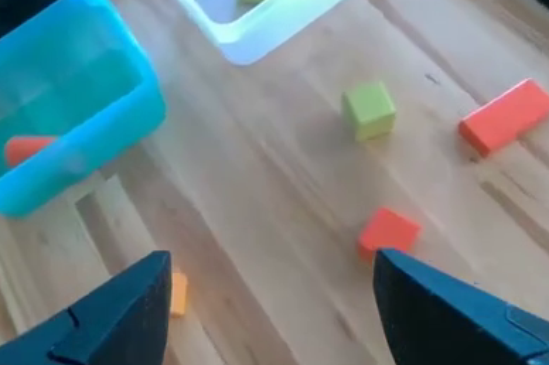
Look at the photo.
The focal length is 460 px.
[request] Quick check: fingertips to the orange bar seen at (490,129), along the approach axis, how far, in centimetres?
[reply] about 22.6 centimeters
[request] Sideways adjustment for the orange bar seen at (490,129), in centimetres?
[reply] 17.3 centimeters to the right
